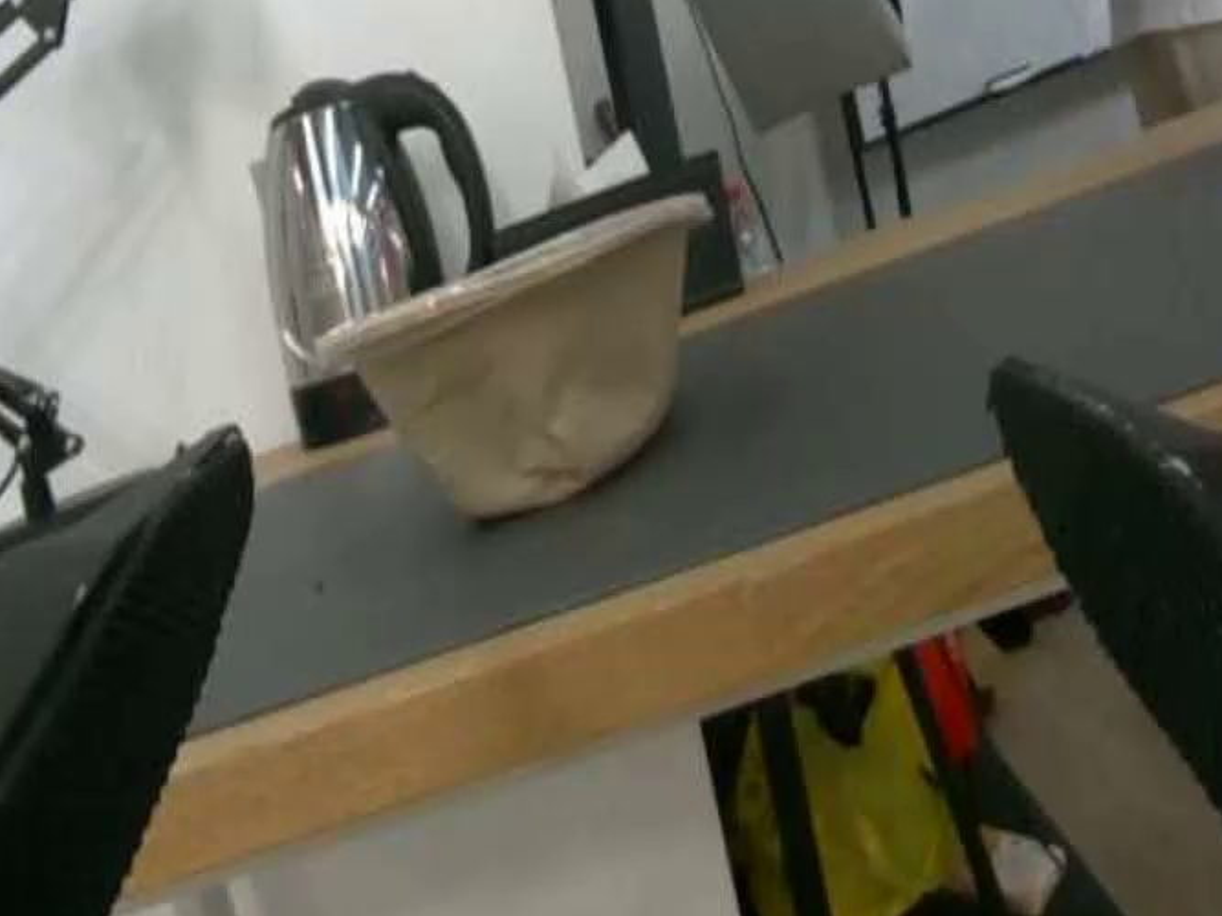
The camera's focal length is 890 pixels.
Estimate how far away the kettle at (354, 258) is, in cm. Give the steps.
True size ≈ 19.9 cm
Opposite edges: (270, 270), (494, 240)
Apparent size = √((494 - 270)² + (270 - 240)²) = 226 px
Distance = focal length · true size / apparent size = 890 · 19.9 / 226 = 78.4 cm
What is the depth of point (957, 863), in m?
1.199
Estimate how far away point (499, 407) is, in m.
0.327
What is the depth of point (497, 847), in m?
0.858
